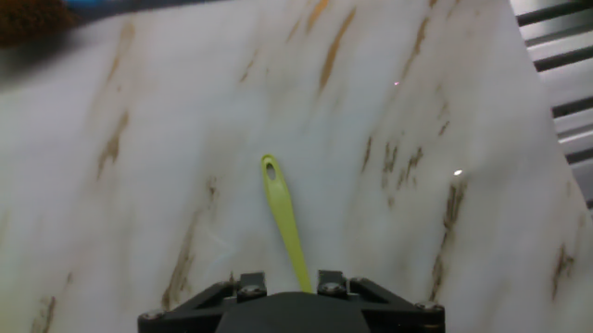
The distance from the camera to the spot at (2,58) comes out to 320mm.
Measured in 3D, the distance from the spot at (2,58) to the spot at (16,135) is 61mm.
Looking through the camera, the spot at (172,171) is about 319mm away.
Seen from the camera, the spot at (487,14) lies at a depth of 336mm.
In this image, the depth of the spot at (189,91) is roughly 324mm.
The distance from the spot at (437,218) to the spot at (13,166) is 324mm.
